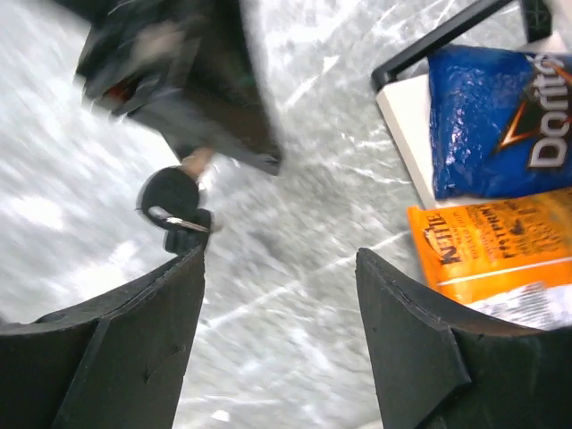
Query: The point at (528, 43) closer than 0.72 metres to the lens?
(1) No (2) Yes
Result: (2)
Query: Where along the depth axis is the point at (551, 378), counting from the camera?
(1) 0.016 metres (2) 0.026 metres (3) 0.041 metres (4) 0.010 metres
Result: (3)
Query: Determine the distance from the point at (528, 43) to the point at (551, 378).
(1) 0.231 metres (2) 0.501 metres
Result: (2)
